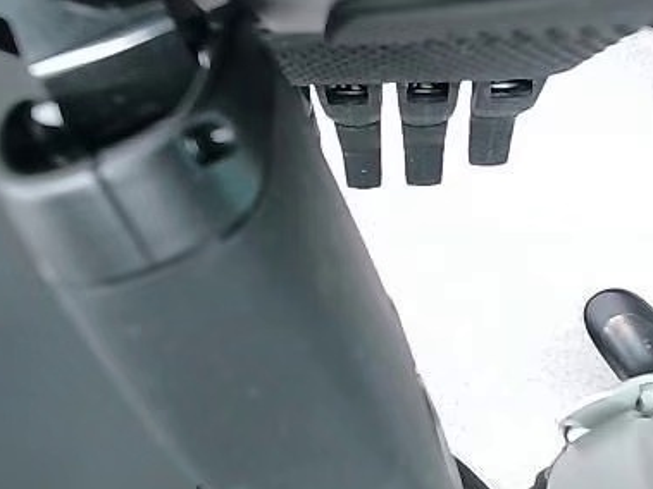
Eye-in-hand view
Prompt: How far does point [622, 434] sit from point [42, 57]? Use centimeters. Round it. Tell me briefly.
Response: About 29 centimeters, straight-line.

Prompt: depth of point [417, 429]
Use centimeters. Round it. Answer in a sentence.
Response: That's 8 centimeters.

Prompt: How far does the camera sit from point [452, 219]? Use centimeters. Round it. Tell me briefly.
Response: Maybe 59 centimeters.

Prompt: How far does point [450, 200] lie from the point of view of this shot? Use centimeters. Round it. Answer in a sentence.
Response: The depth is 59 centimeters.

Prompt: From where the camera stands, is point [340, 74] or point [622, 434] closer? Answer in a sentence.
Response: Point [340, 74] is closer to the camera.

Prompt: Which is more close to camera, point [42, 57] or point [404, 453]? Tell me briefly.
Response: point [42, 57]

Prompt: Next, the distance between point [452, 219] and point [340, 74]. Use centimeters. Round it. Tell me briefly.
Response: Looks like 52 centimeters.

